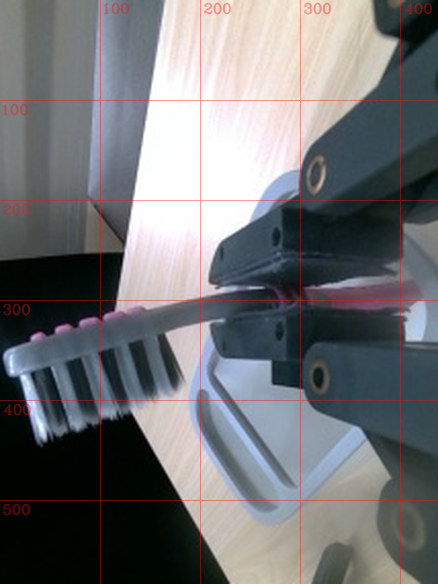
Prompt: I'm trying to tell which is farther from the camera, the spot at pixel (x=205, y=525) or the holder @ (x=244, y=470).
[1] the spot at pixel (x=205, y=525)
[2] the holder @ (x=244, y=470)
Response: 1

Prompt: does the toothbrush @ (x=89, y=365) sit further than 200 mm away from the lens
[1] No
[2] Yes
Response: 1

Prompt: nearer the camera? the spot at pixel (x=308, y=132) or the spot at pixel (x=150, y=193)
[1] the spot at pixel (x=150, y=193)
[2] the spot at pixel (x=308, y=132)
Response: 2

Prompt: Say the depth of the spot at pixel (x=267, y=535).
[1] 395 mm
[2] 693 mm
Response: 1

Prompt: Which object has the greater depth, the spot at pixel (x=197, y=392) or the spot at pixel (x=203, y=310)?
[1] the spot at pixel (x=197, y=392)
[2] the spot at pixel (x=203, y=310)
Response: 1

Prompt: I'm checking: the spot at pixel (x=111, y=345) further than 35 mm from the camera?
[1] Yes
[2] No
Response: 1

